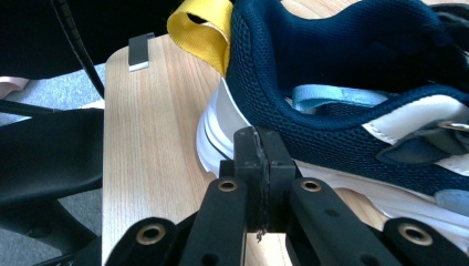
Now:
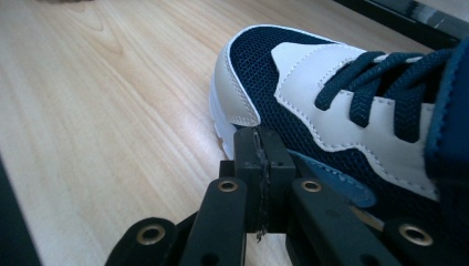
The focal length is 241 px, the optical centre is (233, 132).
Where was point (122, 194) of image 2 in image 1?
out of view
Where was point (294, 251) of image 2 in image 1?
on the gripper
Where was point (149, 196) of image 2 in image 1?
out of view
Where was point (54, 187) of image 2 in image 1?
out of view
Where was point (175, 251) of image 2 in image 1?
on the gripper
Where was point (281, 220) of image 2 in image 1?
on the gripper
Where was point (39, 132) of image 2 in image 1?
out of view
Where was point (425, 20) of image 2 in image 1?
out of view
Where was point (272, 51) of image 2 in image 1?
out of view
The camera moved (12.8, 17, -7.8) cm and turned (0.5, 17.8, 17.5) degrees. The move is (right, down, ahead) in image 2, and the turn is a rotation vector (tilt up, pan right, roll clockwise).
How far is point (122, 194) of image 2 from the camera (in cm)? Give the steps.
Same point in image 1: out of view, so can't triangulate
Depth by eye ≈ 13.3 cm
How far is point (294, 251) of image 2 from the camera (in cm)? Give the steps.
Same point in image 1: it moves with the camera, so can't triangulate
Depth by eye ≈ 6.8 cm
